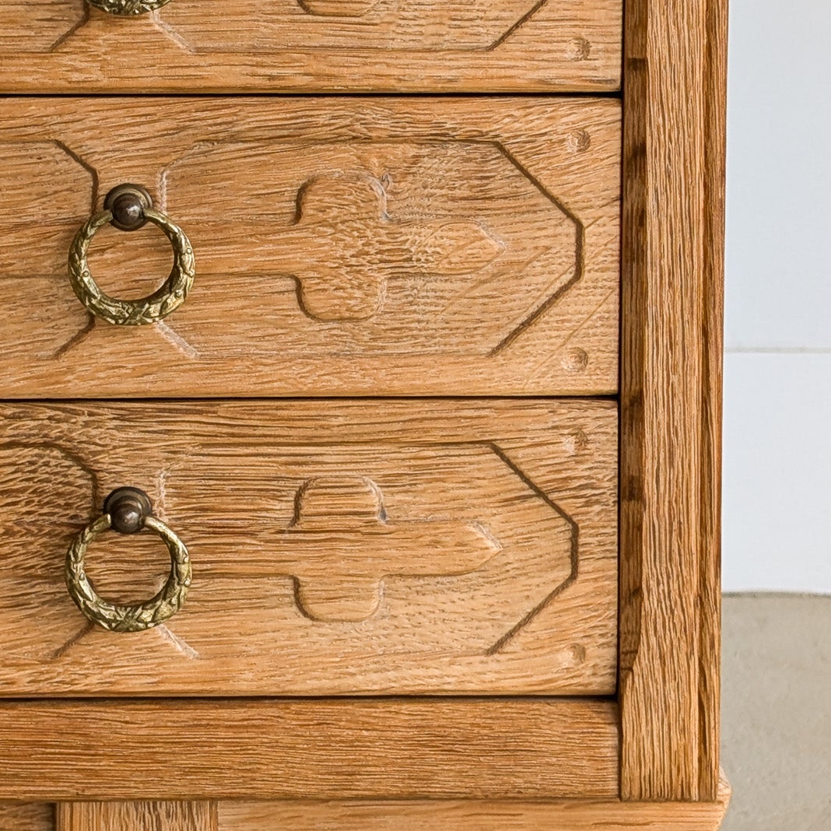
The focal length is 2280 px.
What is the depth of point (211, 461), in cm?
97.3
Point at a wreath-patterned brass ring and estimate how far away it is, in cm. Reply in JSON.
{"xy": [129, 522], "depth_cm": 95.6}
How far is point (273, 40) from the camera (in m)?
0.956
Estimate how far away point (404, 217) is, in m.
0.965
